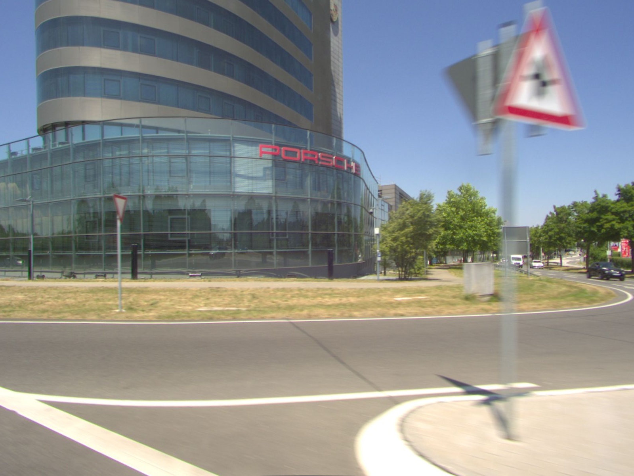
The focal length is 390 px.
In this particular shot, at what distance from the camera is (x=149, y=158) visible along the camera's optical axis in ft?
75.4

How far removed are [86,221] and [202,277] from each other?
8848 mm

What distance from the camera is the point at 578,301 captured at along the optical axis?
15.1m

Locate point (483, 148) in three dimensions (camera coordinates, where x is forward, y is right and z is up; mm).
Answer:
(3086, 1298, 667)

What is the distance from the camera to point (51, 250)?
82.9ft

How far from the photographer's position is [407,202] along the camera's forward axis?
2478cm

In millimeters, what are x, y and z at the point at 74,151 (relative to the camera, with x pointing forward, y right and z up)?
(24073, -15226, 5196)

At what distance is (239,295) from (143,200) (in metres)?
12.8

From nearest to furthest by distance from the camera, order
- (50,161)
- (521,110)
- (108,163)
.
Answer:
(521,110) → (108,163) → (50,161)

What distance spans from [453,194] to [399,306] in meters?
60.4

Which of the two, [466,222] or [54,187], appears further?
[466,222]

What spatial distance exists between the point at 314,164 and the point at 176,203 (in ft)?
30.0

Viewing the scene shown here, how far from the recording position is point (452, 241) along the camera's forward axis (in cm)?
6752

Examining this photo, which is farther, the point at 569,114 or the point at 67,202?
the point at 67,202

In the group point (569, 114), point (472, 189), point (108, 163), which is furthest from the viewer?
point (472, 189)

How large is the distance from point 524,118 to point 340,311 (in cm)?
853

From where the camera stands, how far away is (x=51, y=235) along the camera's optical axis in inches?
984

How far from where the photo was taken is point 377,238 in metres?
21.6

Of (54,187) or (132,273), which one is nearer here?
(132,273)

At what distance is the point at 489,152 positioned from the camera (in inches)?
122

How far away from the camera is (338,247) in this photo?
2814 centimetres

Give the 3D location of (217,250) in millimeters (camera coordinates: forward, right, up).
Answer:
(23554, -6071, -744)

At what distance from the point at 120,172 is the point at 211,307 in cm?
1613
